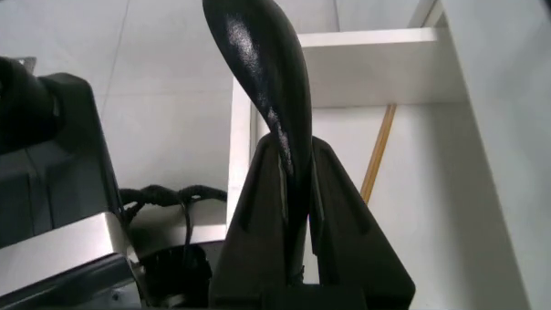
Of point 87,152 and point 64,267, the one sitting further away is point 87,152.
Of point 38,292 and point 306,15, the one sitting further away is point 306,15.
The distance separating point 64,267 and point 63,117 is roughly 0.190 meters.
